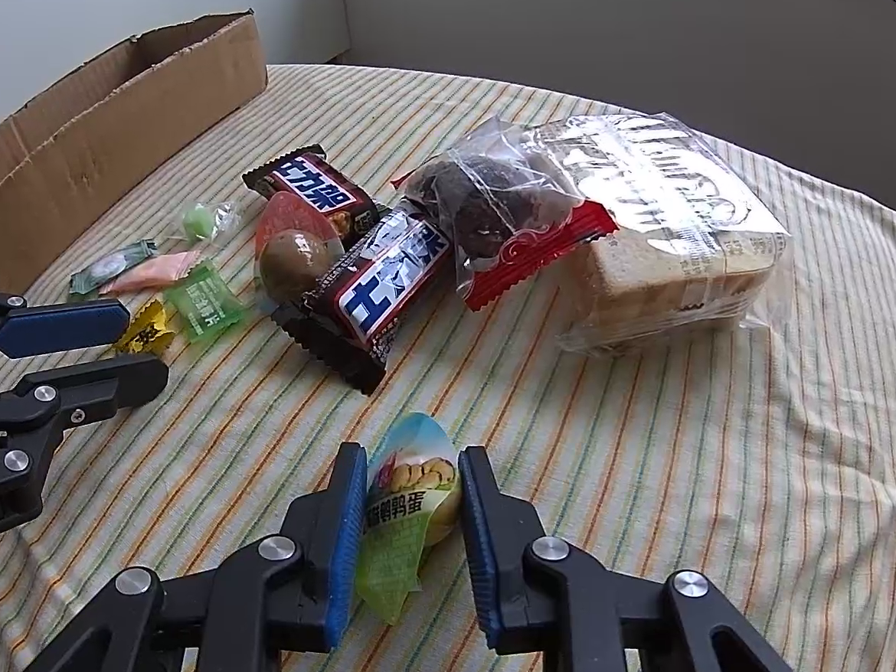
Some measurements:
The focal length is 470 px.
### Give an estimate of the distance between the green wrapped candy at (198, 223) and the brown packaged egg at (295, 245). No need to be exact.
about 3 in

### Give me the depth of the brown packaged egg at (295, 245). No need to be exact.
about 6 in

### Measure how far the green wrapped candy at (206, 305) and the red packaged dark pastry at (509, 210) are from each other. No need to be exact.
about 5 in

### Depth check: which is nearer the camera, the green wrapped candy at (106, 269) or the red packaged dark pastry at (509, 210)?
the red packaged dark pastry

